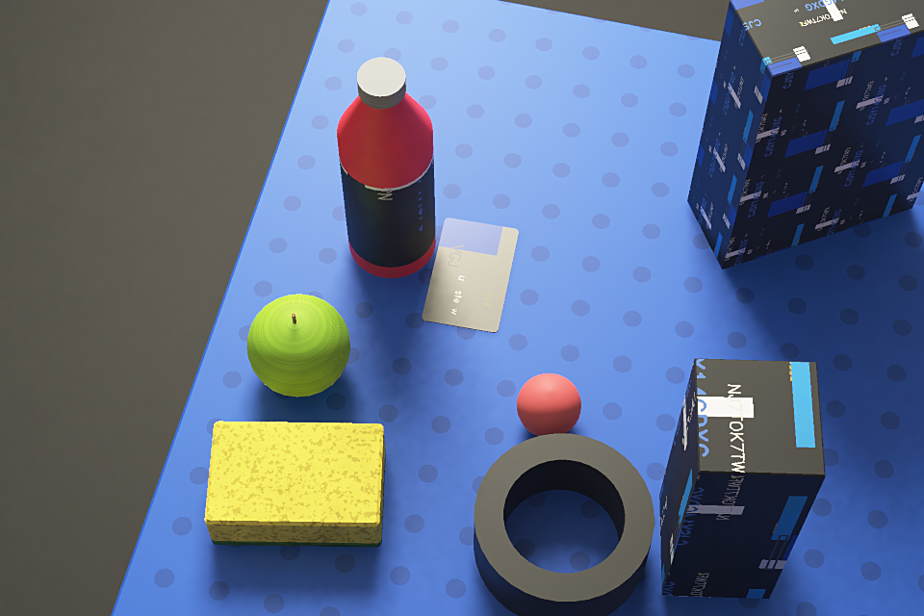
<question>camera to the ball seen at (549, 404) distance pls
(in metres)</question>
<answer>Estimated at 1.108 m.</answer>
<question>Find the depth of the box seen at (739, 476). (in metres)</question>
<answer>0.921 m, roughly.</answer>
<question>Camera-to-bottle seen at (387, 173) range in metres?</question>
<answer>Maybe 1.087 m.</answer>
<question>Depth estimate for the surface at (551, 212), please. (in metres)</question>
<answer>I'd estimate 1.228 m.</answer>
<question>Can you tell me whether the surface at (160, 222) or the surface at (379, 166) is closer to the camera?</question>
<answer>It looks like the surface at (379, 166) is nearer.</answer>
